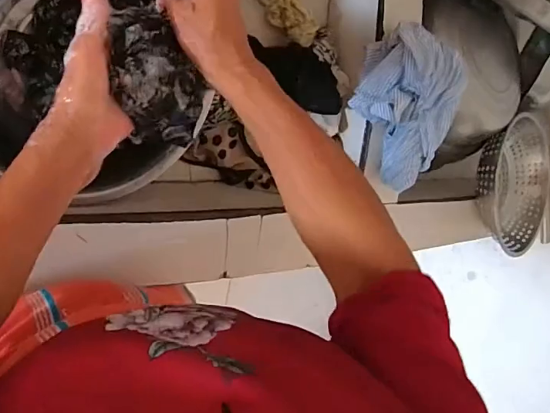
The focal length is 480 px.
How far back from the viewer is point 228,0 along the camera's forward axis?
35.7cm

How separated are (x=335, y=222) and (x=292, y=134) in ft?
0.249

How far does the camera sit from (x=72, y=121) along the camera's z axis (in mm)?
316

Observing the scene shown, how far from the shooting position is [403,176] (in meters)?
0.709

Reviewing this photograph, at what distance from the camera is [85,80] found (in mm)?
317

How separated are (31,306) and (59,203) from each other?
162mm

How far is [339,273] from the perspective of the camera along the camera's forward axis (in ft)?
1.219

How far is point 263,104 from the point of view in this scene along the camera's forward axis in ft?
1.221

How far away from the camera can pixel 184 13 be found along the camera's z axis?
355mm

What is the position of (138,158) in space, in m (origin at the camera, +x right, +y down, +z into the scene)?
(-0.170, -0.060, 0.575)

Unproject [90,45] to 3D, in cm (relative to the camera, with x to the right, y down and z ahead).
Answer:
(-13.3, -12.0, 31.6)

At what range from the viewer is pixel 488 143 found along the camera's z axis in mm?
902

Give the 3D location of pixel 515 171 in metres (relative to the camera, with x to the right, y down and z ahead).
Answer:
(0.598, -0.070, 1.052)

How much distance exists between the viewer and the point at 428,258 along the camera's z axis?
1.927 meters
